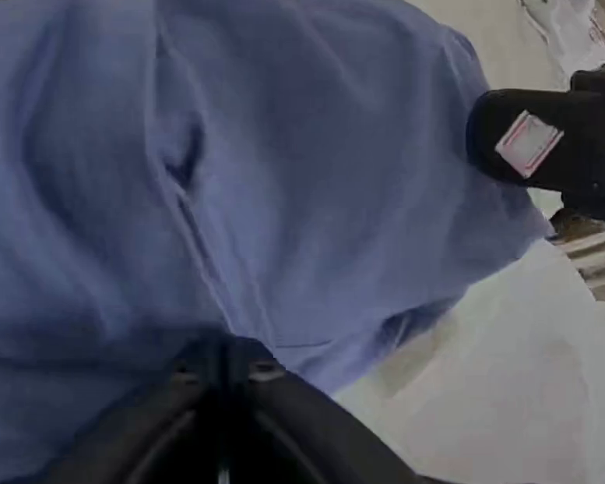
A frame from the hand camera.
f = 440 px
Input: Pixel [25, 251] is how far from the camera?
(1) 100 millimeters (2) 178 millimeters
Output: 1
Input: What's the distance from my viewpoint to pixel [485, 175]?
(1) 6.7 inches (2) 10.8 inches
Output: 1
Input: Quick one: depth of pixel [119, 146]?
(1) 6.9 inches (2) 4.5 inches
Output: 2
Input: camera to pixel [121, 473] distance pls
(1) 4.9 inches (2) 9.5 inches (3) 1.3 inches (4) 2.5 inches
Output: 4
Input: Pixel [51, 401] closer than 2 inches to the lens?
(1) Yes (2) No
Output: 2
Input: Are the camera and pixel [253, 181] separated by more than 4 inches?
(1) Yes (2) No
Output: 1
